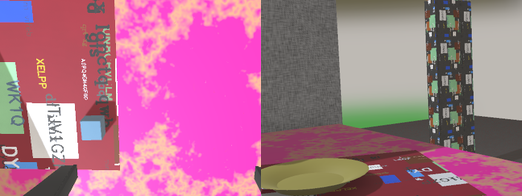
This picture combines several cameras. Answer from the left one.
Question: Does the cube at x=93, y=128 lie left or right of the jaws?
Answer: left

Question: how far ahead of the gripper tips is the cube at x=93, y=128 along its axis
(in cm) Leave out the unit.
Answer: 20.8

